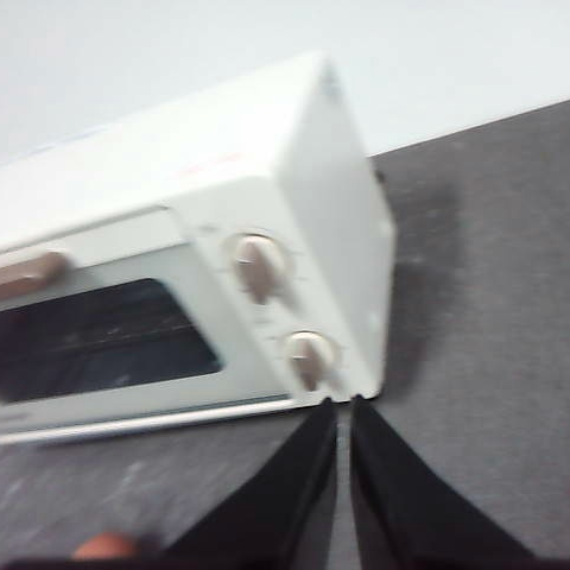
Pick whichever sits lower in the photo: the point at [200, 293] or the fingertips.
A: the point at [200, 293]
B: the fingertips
B
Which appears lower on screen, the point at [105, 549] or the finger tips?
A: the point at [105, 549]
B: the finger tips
A
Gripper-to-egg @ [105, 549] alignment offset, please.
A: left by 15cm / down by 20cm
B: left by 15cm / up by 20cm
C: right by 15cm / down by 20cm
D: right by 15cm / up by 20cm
A
